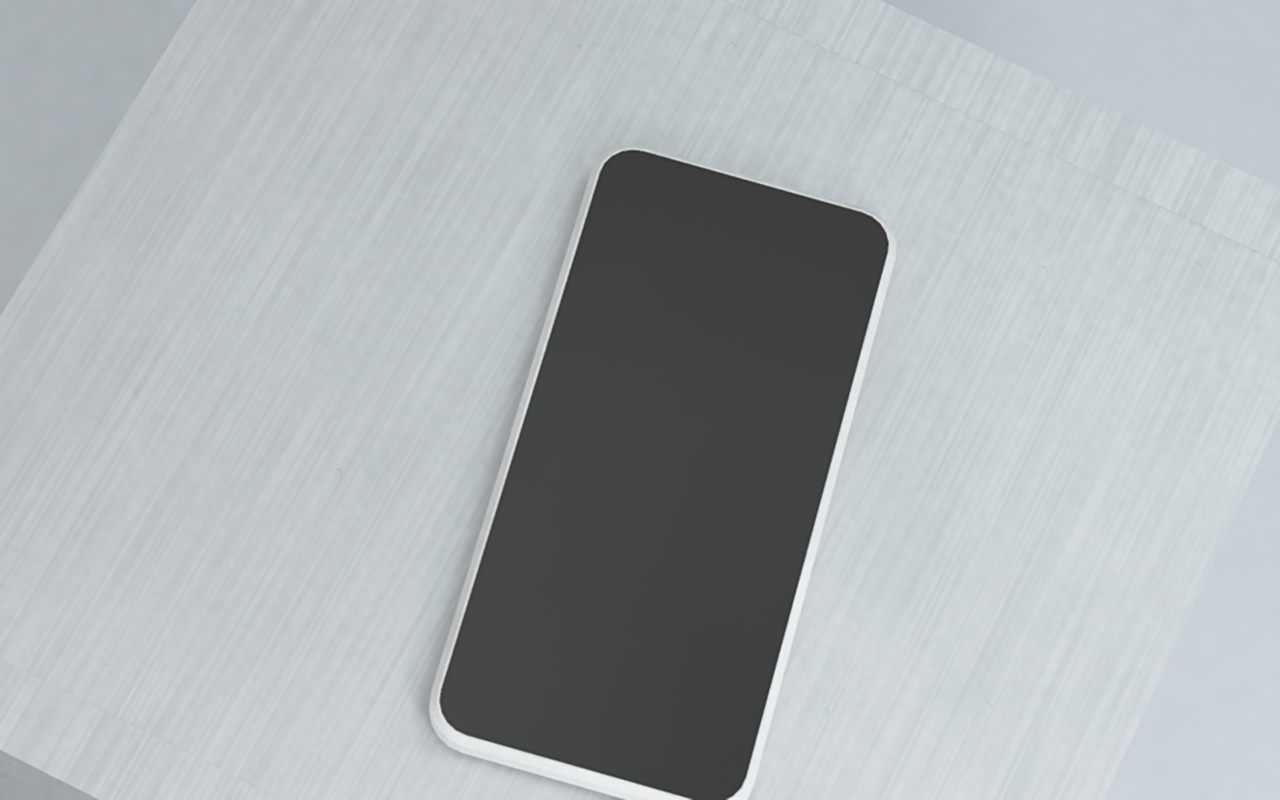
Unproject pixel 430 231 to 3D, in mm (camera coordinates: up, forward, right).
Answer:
(39, 859, -48)

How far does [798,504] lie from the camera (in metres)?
0.832

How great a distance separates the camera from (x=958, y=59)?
0.887 metres

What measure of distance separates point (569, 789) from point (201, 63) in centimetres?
19.5

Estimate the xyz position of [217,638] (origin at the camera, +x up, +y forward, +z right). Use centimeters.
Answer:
(-5.2, 81.8, -9.3)

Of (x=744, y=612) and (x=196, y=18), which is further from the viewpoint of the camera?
(x=196, y=18)

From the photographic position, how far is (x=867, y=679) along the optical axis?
2.712ft

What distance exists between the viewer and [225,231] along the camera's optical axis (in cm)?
85.5

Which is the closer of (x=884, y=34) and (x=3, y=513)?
(x=3, y=513)

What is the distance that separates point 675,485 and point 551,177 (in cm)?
8.4

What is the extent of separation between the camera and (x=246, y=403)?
0.840 metres

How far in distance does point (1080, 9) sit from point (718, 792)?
52.6 cm

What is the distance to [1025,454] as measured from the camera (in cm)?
85.0

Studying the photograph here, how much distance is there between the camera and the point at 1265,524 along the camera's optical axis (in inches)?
47.20

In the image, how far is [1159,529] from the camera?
0.846 metres

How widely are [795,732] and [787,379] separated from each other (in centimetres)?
8.1
